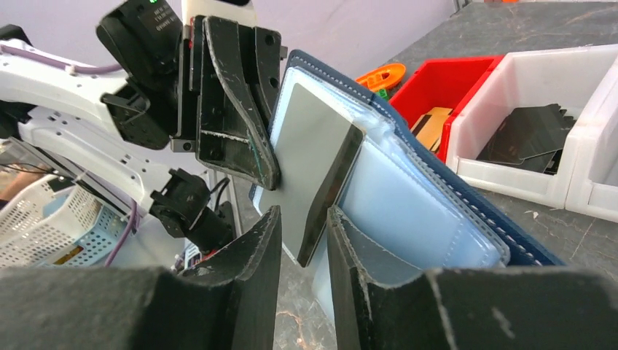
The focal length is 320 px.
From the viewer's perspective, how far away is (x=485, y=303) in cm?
3.2

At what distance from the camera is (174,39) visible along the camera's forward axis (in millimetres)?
265

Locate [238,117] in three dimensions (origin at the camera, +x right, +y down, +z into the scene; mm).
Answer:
(-45, -39, 208)

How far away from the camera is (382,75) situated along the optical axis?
65.1 centimetres

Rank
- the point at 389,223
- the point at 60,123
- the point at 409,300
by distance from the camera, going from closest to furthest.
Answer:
the point at 409,300 < the point at 389,223 < the point at 60,123

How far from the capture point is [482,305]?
3.2cm

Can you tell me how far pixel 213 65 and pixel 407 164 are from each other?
6.16 inches

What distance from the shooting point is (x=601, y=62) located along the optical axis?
331 millimetres

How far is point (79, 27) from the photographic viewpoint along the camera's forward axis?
0.592 meters

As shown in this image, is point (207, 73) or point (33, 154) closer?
point (207, 73)

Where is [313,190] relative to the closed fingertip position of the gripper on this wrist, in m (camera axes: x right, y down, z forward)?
(0.005, -0.009, 0.008)

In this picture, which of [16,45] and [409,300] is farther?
[16,45]

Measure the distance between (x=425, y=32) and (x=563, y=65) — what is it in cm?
51.8

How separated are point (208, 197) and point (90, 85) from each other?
0.789 ft

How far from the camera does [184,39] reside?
219 millimetres

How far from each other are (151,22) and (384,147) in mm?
234

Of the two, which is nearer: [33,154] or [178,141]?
[178,141]

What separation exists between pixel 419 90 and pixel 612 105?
24.3 cm

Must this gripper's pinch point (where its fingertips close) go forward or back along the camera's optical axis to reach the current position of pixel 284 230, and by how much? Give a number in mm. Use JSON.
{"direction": "forward", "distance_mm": 31}

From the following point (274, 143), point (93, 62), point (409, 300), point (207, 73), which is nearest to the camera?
point (409, 300)

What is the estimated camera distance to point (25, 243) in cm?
68.9

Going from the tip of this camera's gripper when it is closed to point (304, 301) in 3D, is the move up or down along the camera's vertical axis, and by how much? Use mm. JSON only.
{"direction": "down", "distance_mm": 140}

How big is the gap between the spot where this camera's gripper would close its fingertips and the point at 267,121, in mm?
74

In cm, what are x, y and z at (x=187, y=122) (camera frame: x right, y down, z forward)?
(-8.8, -3.9, 23.1)

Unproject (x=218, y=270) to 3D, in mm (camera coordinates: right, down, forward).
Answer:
(-21, 22, 75)

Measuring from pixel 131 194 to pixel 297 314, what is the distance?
0.298 metres

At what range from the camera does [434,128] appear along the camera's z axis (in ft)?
1.522
